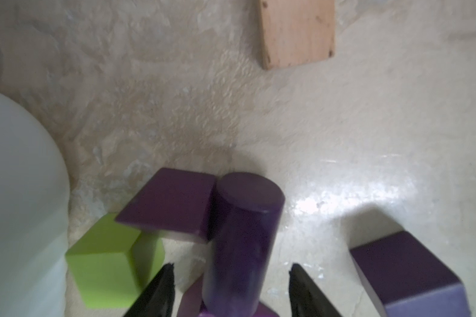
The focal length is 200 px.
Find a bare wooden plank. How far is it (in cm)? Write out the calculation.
Pixel: (296, 21)
Opposite edges: (261, 25), (335, 21)
Apparent size = sqrt((335 - 261)**2 + (25 - 21)**2) = 74 px
Real size ~ 2.5 cm
Depth = focal length * real size / apparent size = 200 * 2.5 / 74 = 6.8 cm
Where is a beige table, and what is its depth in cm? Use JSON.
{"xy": [360, 123], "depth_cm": 9.2}
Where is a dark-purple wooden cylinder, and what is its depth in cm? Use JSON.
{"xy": [241, 249], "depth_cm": 8.1}
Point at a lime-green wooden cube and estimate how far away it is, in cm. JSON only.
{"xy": [102, 271], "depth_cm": 8.8}
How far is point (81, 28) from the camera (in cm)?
8.7
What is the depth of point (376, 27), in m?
0.080
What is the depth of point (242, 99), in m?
0.092
